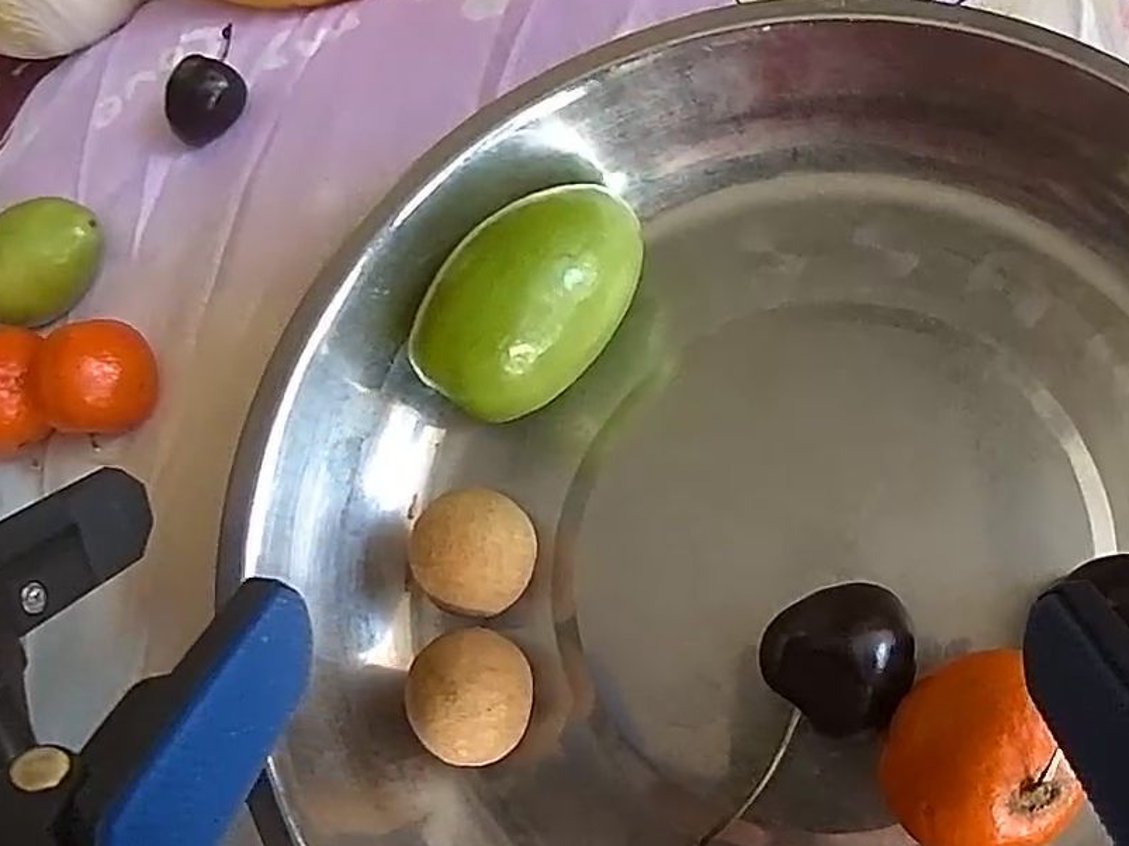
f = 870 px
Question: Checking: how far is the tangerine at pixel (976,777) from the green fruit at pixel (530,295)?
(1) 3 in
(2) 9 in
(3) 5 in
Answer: (3) 5 in

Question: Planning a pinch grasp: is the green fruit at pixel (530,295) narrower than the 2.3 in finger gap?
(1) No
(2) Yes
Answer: (2) Yes

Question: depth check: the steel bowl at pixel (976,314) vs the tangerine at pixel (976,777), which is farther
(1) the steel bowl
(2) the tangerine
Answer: (1) the steel bowl

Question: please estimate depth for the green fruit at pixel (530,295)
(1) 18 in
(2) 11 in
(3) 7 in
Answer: (3) 7 in

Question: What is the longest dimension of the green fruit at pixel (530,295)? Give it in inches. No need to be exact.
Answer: 2 in

